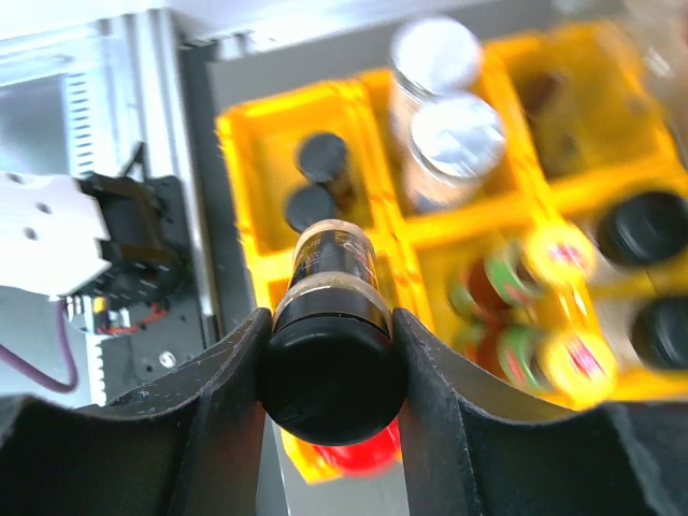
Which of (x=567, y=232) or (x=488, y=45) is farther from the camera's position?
(x=488, y=45)

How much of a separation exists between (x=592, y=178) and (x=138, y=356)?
435mm

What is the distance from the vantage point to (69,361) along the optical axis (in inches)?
16.06

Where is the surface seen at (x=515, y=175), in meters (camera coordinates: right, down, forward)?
(0.141, -0.071, 0.345)

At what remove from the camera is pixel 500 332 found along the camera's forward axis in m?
0.28

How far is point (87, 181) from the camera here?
0.932ft

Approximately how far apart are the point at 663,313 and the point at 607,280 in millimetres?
58

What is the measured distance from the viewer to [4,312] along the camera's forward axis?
432 mm

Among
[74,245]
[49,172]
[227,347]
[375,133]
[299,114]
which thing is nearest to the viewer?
[227,347]

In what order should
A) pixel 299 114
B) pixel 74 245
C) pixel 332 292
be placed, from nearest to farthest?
pixel 332 292 < pixel 74 245 < pixel 299 114

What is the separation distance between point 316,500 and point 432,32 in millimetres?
390

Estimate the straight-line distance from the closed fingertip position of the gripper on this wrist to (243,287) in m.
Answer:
0.30

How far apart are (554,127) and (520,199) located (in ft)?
0.22

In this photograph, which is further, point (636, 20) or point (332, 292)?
point (636, 20)

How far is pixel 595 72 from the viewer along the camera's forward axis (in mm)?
391

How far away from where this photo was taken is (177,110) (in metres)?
0.46

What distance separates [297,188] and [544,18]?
35.4 centimetres

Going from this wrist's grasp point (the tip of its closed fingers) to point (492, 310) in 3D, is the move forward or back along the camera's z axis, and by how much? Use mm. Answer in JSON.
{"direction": "forward", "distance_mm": 150}

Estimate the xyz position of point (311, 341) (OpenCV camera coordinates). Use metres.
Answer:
(-0.008, 0.020, 0.107)

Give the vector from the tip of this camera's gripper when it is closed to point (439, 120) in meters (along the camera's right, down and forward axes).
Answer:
(0.066, -0.113, 0.127)

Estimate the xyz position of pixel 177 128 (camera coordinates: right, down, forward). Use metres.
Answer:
(-0.180, -0.145, 0.455)

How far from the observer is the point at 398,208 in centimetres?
34.4

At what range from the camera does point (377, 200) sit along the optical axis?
0.35 metres

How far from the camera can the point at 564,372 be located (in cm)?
20.4

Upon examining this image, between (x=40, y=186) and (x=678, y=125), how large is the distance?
0.51 metres

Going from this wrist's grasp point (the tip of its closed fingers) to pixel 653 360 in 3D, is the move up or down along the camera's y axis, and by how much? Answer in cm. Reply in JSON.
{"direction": "down", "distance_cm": 4.8}
